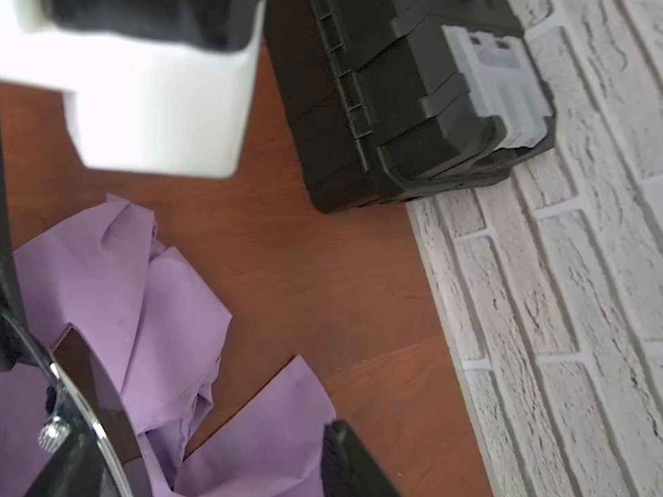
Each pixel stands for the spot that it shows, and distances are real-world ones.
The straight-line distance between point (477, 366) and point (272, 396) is 29.7cm.
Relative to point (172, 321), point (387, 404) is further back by 16.3cm.
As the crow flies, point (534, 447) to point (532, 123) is 33.3cm.
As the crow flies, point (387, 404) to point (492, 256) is 20.2cm.
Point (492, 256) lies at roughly 58.7cm from the camera.
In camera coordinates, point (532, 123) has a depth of 44.4cm.
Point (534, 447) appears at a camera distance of 59.0cm.
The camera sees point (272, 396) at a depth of 40.9cm.
